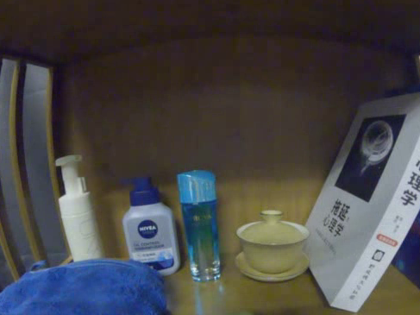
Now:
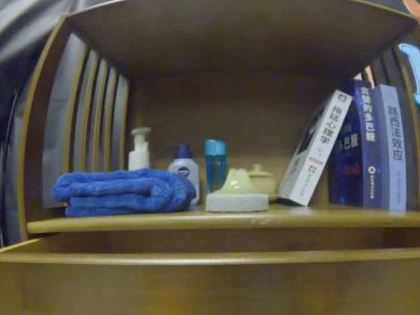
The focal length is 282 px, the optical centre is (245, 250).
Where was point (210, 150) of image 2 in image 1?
[188, 194]
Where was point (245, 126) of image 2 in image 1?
[246, 128]
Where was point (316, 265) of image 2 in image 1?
out of view
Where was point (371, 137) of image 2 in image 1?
out of view
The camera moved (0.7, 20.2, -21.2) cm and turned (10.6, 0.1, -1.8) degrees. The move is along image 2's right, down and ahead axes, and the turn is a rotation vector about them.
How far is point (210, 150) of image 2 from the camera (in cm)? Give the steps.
Same point in image 1: (188, 194)
Lens distortion: too large to triangulate
Depth ≈ 49.6 cm
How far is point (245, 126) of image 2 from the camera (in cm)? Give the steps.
Same point in image 1: (246, 128)
Lens distortion: too large to triangulate
Depth ≈ 57.9 cm
